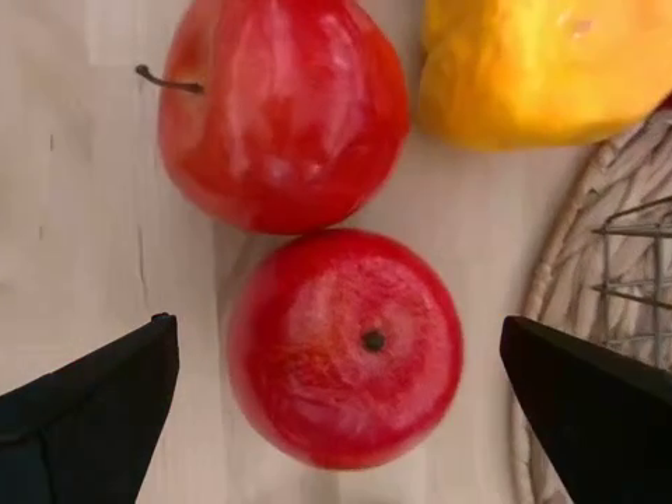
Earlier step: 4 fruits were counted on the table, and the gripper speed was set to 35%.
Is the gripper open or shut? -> The gripper is open, with its fingers wide apart.
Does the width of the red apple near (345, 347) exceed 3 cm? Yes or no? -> Yes
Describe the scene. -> Two shiny red fruits, which look like apples, sit next to each other on a pale wooden surface. A glossy yellow item is partly in view at the top right, with a woven mat and some metal wire below it. Two dark gripper fingers reach in from the lower left and right.
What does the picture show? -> It shows two red, apple-like fruits on a light wooden surface between a gripper's dark fingers, with a yellow item and a woven mat nearby.
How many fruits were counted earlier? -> 4 fruits
